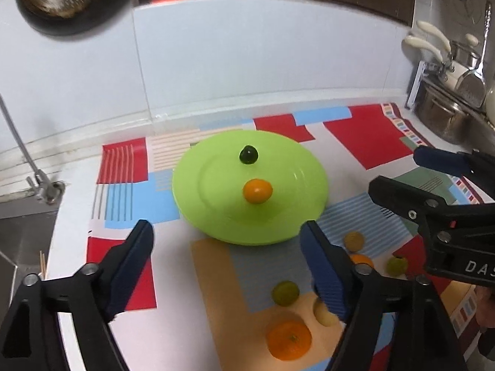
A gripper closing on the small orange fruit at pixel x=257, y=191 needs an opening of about 3.9 cm.
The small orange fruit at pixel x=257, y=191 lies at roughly 28.7 cm from the camera.
